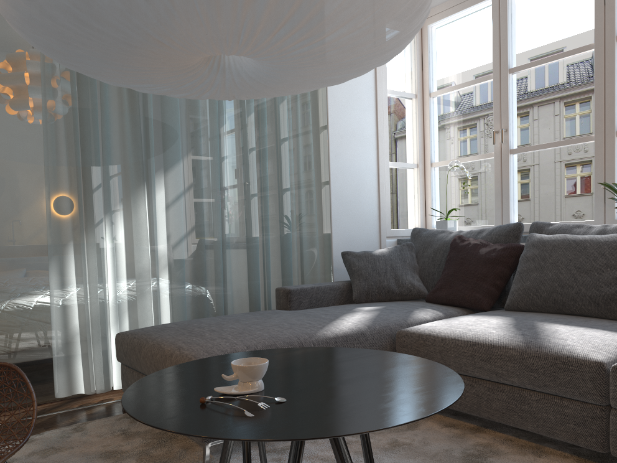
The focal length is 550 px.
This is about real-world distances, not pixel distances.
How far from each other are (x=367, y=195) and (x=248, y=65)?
2.03 metres

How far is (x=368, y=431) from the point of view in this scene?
998 mm

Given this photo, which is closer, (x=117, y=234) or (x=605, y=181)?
(x=117, y=234)

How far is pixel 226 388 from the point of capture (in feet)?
4.29

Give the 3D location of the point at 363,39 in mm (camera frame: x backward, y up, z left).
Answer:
(-1868, 629, -181)

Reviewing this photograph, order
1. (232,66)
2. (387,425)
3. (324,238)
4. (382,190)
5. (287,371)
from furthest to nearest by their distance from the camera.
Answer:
(382,190) → (324,238) → (232,66) → (287,371) → (387,425)

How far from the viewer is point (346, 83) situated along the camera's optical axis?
154 inches

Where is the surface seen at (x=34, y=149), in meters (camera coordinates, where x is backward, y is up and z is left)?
(-2.73, 0.40, 1.34)

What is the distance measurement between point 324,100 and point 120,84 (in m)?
1.80

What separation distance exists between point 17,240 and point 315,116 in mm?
1988

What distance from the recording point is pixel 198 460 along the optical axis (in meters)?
2.03

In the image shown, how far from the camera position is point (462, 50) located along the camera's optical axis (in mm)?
30117

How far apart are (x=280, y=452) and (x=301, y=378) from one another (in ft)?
2.70

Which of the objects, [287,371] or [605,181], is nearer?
[287,371]

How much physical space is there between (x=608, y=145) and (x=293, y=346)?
227 cm

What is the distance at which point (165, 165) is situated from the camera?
3.12 metres

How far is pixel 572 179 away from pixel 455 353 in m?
62.7

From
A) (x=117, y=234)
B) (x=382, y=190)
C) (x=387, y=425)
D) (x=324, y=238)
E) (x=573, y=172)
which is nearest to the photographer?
(x=387, y=425)

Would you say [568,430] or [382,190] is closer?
[568,430]

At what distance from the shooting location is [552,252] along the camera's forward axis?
105 inches

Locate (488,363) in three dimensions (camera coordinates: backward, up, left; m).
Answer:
(-2.09, -0.51, -0.69)

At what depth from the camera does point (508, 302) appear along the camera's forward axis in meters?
2.73

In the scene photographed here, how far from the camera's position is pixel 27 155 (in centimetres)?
271
